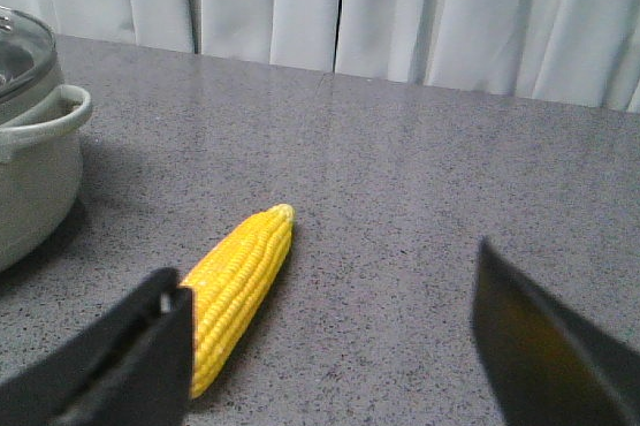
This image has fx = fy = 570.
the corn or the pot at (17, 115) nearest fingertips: the corn
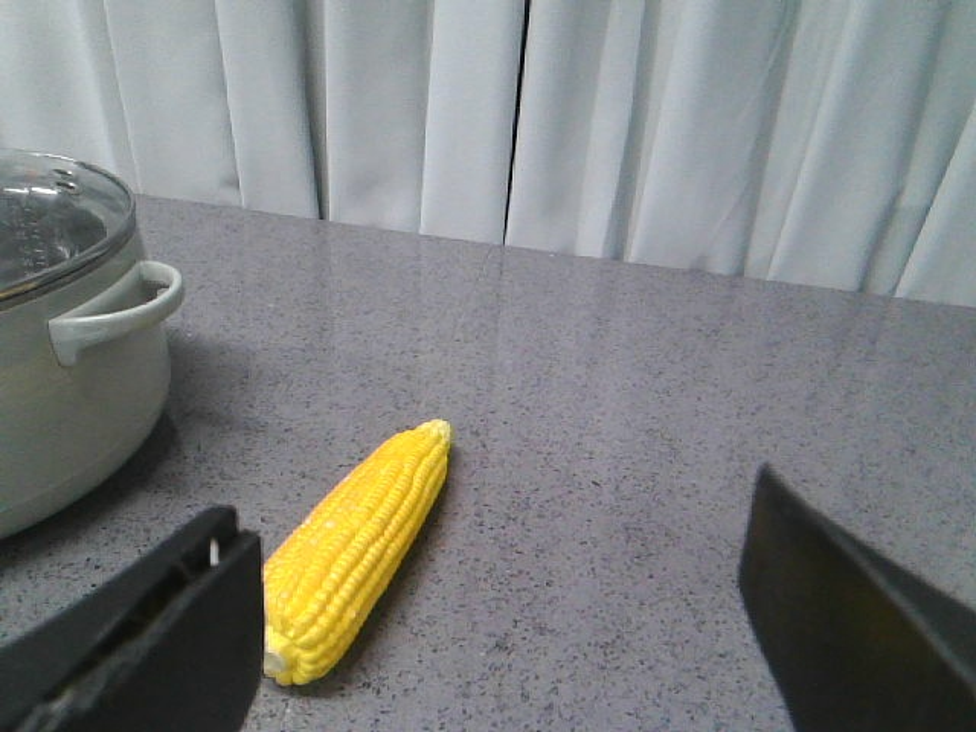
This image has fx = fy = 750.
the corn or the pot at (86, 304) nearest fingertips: the corn
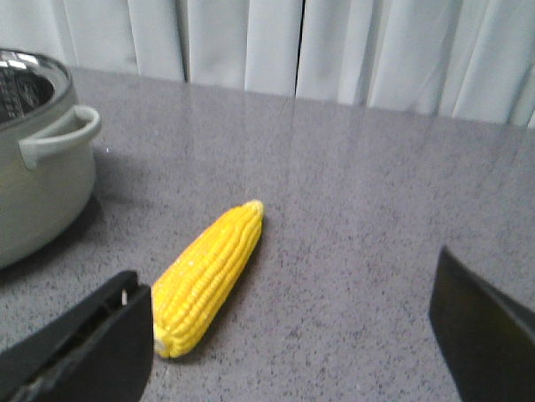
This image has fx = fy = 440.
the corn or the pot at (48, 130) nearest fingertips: the corn
